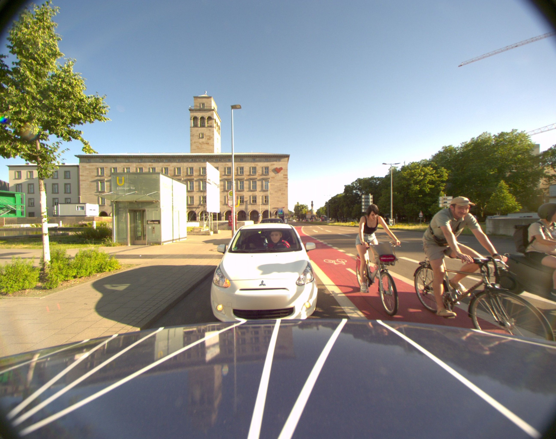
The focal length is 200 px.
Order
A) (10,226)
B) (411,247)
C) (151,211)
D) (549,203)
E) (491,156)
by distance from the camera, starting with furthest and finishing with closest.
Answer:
1. (491,156)
2. (549,203)
3. (10,226)
4. (151,211)
5. (411,247)

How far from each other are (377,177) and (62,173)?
342ft

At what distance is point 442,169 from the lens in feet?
170

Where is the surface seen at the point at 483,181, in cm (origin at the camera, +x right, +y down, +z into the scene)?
(5387, -1051, 5143)

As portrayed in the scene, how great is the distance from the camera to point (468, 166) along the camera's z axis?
5655 centimetres

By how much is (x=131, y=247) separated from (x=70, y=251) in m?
2.50

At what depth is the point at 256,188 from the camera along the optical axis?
212ft

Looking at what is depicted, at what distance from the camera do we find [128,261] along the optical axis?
7.51m

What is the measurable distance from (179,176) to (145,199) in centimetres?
5042

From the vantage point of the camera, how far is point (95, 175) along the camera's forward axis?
55019mm

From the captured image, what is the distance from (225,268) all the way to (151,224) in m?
10.4

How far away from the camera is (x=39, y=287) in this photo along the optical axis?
4.54 m

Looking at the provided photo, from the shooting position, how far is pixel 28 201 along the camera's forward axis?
5814 centimetres

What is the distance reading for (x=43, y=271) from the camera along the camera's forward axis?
5523mm

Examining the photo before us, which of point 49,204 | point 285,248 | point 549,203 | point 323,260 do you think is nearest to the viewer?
point 285,248

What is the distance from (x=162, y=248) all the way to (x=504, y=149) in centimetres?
8168

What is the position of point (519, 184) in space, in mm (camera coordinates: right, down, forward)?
(62876, -9643, 51004)

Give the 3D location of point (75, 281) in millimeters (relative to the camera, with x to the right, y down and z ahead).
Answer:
(-5038, 1478, 4826)

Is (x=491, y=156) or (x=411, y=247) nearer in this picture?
(x=411, y=247)

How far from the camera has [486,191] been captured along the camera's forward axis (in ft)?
162

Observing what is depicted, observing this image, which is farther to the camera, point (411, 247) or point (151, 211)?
point (151, 211)

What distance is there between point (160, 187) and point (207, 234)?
7.88 meters

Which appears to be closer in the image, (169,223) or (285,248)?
(285,248)
